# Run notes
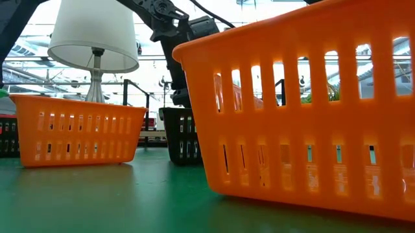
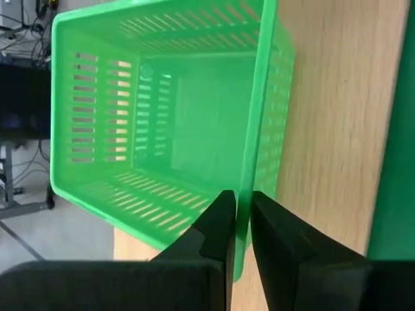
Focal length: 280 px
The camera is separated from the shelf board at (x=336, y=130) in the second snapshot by 13.2 cm.
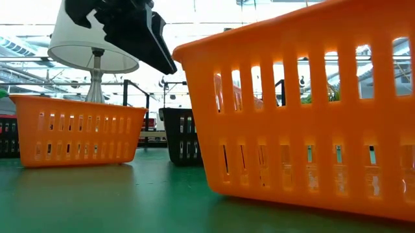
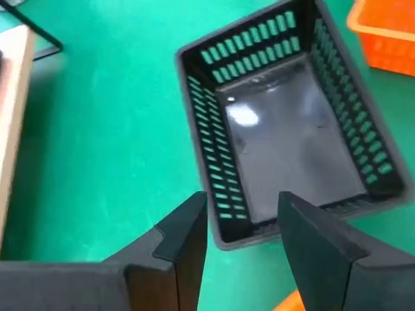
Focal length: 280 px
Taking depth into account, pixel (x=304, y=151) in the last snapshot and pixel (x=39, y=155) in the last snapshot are 29.2 cm apart.
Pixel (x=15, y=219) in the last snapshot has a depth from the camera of 31.2 cm.
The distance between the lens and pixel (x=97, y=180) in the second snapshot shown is 20.8 cm.
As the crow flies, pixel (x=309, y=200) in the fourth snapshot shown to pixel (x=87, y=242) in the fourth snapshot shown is 20.6 cm.
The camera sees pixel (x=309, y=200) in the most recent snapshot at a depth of 20.4 cm.
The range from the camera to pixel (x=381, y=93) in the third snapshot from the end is 11.8 cm.
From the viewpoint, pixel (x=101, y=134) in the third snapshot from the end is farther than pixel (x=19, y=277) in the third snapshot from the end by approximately 17.7 cm.
